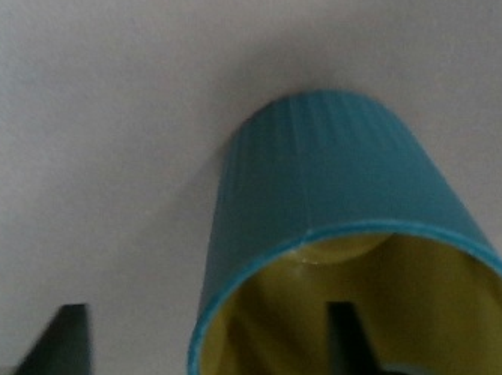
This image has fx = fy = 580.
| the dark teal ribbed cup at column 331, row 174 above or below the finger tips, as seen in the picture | above |
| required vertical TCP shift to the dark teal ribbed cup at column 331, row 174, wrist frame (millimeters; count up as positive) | 47 |
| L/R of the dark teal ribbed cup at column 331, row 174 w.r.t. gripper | right |
